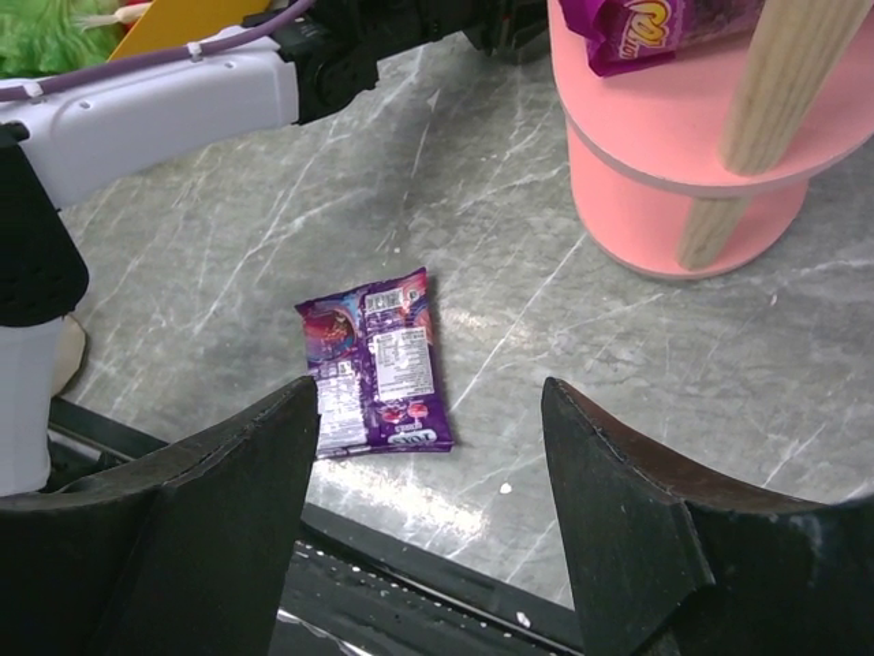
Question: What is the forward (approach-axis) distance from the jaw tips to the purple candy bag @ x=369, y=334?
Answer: 22 centimetres

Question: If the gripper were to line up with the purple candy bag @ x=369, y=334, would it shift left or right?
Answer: left

